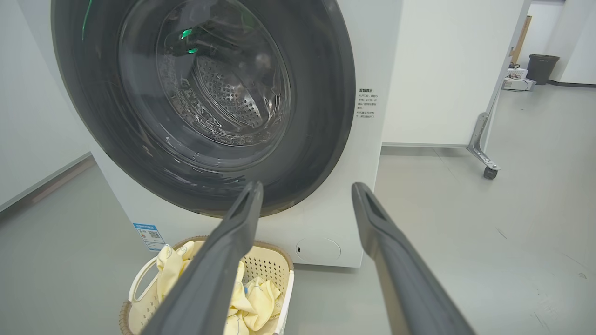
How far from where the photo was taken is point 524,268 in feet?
1.723

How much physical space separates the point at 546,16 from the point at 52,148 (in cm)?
385.6

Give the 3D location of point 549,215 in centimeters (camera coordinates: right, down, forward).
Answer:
(77.4, 15.6, 66.4)

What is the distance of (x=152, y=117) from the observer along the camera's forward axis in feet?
1.264

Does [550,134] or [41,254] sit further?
[550,134]

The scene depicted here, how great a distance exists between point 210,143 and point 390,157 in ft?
2.652

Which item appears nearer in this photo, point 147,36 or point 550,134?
point 147,36

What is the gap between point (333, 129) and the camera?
305 mm

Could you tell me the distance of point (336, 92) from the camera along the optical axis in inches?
11.11

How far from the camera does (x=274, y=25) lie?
267 mm

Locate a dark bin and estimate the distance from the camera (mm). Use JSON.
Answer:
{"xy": [542, 68], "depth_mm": 2077}

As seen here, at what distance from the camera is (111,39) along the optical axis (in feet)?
0.957

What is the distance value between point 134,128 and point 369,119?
37.4cm

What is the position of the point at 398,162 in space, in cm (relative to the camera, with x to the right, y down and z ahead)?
(42.7, -1.1, 96.2)

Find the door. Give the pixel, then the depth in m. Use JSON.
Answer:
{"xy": [326, 92], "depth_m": 0.288}

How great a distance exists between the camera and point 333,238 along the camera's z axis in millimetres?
473

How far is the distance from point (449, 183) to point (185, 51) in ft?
2.960

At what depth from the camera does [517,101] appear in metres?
1.697
